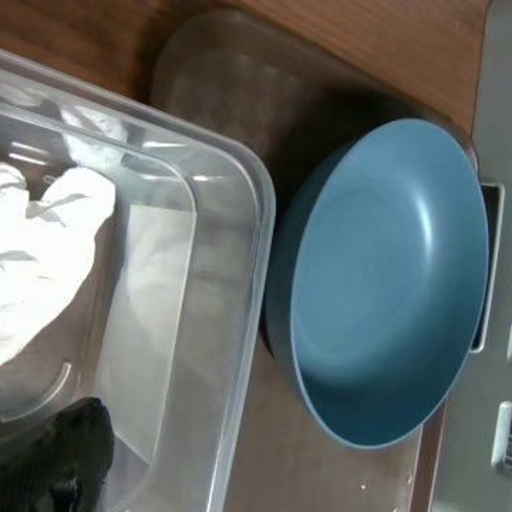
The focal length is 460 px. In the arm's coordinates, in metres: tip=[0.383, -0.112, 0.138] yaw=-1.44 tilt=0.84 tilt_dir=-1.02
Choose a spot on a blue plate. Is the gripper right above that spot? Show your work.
Blue plate: at (374, 289)
Where the gripper would land: (74, 301)
Offset right in the image ≈ 0.203 m
Offset up in the image ≈ -0.025 m (as if seen from straight overhead; perspective puts the point's pixel above the landing spot)
Image right, in the arm's axes = (cos(yaw), sin(yaw)) = (cos(-1.44), sin(-1.44)) = (0.130, -0.991)
Image up, in the arm's axes = (-sin(yaw), cos(yaw)) = (0.991, 0.130)
Move = offset right × image right + offset up × image up = 0.203 × (0.130, -0.991) + (-0.025) × (0.991, 0.130) = (0.002, -0.204) m
Target = tip + move = (0.383, -0.112) + (0.002, -0.204) = (0.385, -0.316) m
Distance to move = √(0.002² + (-0.204)²) = 0.204 m
Lined up (within 0.02 m)? 0.204 ≥ 0.02, so no
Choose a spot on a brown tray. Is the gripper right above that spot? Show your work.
Brown tray: at (248, 80)
Where the gripper would land: (74, 301)
Offset right in the image ≈ 0.092 m
Offset up in the image ≈ 0.104 m
Image right, in the arm's axes = (cos(yaw), sin(yaw)) = (cos(-1.44), sin(-1.44)) = (0.130, -0.991)
Image up, in the arm's axes = (-sin(yaw), cos(yaw)) = (0.991, 0.130)
Move = offset right × image right + offset up × image up = 0.092 × (0.130, -0.991) + 0.104 × (0.991, 0.130) = (0.115, -0.078) m
Target = tip + move = (0.383, -0.112) + (0.115, -0.078) = (0.498, -0.190) m
Distance to move = √(0.115² + (-0.078)²) = 0.139 m
Lined up (within 0.02 m)? 0.139 ≥ 0.02, so no
